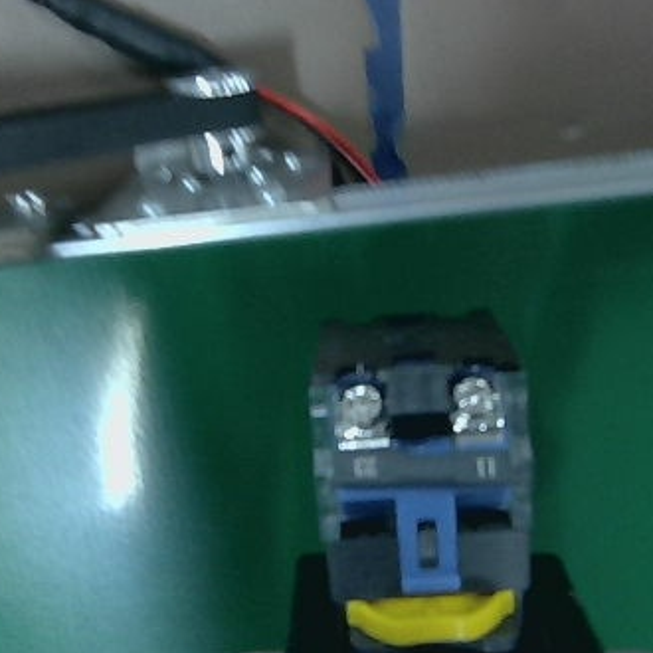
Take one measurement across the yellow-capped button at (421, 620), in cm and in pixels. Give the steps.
Actual size ≈ 2.4 cm
Edges: (351, 625), (511, 614)
Size in the image = sqrt((511 - 351)^2 + (625 - 614)^2) = 160 px
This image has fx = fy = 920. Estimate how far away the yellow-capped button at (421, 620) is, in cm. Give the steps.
Distance = focal length * actual size / size in the image = 920 * 2.4 / 160 = 13.8 cm
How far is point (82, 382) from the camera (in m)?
0.192
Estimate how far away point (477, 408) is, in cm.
13.3
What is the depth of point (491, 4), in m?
0.242
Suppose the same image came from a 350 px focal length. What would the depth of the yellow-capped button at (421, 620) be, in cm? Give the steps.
Distance = focal length * actual size / size in the image = 350 * 2.4 / 160 = 5.2 cm
